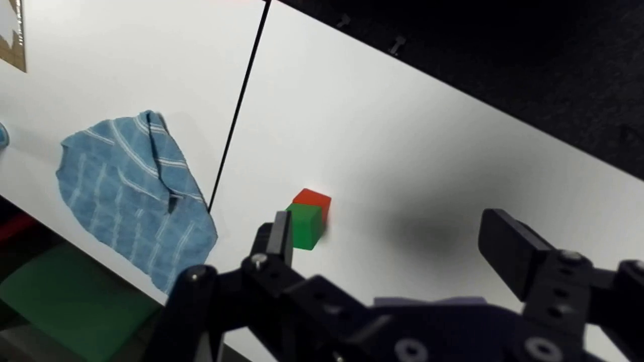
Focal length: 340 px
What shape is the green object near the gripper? A cube
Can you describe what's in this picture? A black robot gripper is over a white tabletop, with a green block and a red block by one of its fingers and a striped blue cloth lying to the left.
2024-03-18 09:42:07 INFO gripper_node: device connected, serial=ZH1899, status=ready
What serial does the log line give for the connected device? The serial given is ZH1899.
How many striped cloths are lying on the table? One
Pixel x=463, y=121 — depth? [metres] 0.456 metres
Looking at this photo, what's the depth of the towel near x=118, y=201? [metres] 0.752 metres
